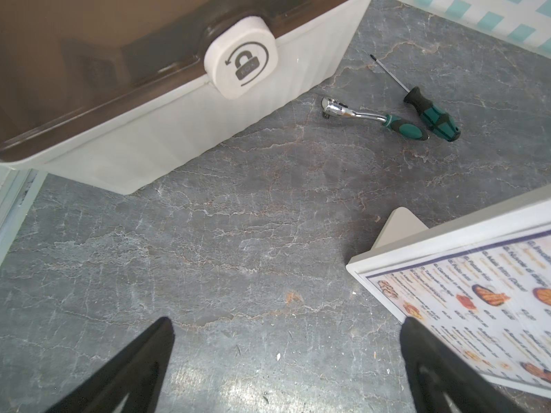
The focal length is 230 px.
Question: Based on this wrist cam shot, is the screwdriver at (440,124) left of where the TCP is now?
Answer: No

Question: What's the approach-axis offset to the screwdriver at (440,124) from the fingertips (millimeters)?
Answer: 257

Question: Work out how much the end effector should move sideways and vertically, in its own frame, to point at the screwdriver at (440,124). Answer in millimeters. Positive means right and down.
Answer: 210, -34

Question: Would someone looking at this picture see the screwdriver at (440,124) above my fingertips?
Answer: Yes

